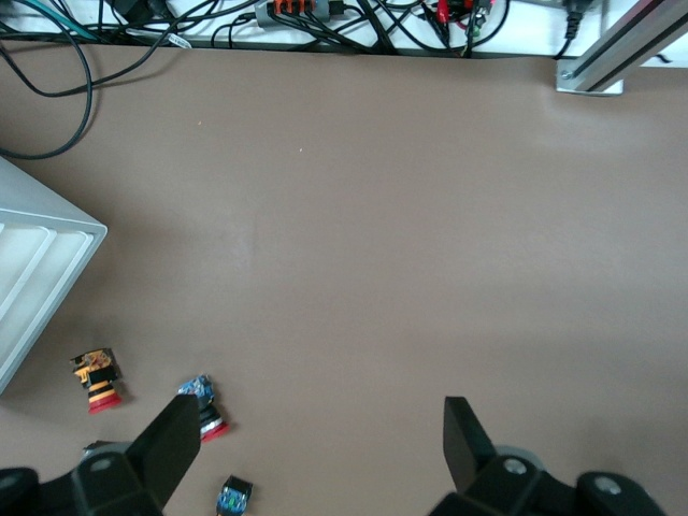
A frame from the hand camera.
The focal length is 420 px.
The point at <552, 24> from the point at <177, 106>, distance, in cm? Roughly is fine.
50 cm.

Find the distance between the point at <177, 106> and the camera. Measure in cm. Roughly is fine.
55 cm.

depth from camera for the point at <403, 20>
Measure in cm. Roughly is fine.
54 cm.

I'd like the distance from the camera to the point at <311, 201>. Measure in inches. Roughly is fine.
21 in.

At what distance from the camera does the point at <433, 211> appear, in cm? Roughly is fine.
53 cm.

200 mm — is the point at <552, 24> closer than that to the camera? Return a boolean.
False

